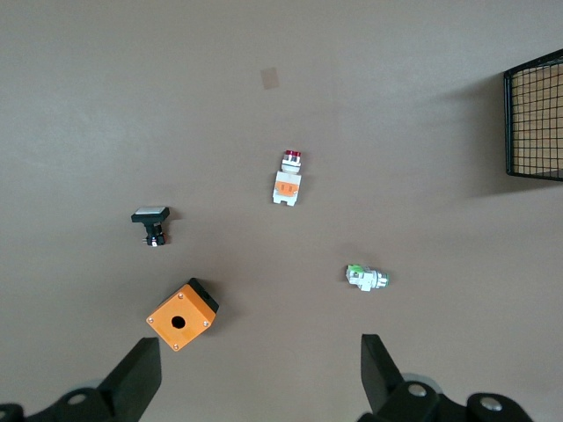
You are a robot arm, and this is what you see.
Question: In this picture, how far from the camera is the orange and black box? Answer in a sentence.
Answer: The orange and black box sits about 52.0 cm away.

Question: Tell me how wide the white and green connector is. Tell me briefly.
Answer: 3.7 cm

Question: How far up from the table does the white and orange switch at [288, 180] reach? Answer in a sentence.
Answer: It's 2.6 cm tall.

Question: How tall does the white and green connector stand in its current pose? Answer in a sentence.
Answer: I'd say 3.5 cm.

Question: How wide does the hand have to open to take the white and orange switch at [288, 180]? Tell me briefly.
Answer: Looks like 3.6 cm.

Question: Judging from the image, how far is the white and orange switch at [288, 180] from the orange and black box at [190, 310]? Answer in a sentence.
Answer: That's roughly 24.8 cm.

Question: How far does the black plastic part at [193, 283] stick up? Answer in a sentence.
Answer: Its top is 2.3 cm up.

